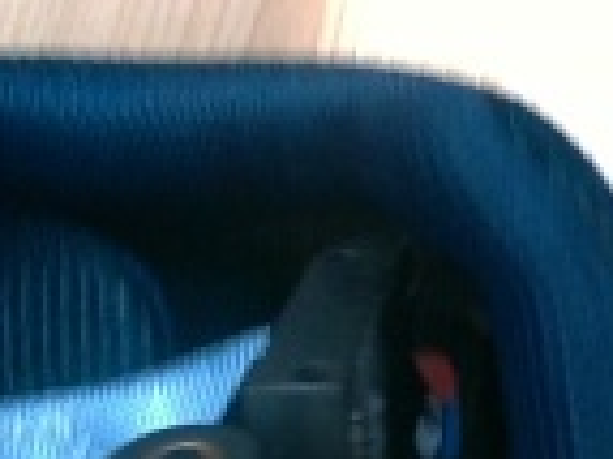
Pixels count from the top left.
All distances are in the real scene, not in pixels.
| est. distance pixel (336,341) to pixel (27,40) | 120 mm. |
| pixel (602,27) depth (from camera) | 168 mm. |
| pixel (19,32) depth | 183 mm. |
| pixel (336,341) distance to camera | 81 mm. |
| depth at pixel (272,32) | 177 mm. |
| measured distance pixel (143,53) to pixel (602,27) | 82 mm. |
